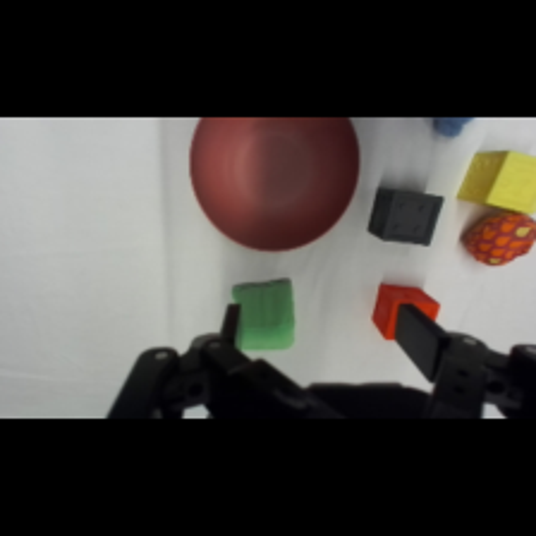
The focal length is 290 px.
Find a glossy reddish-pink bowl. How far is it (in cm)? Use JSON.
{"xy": [276, 180], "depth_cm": 35.6}
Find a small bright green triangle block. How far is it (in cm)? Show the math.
Pixel: (264, 314)
Opposite edges: (262, 282), (266, 347)
Span in pixels = sqrt((266 - 262)^2 + (347 - 282)^2) = 65 px
Real span: about 8.5 cm
Depth = focal length * real span / span in pixels = 290 * 8.5 / 65 = 37.9 cm
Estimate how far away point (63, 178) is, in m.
0.36
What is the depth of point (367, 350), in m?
0.43
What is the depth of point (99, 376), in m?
0.46
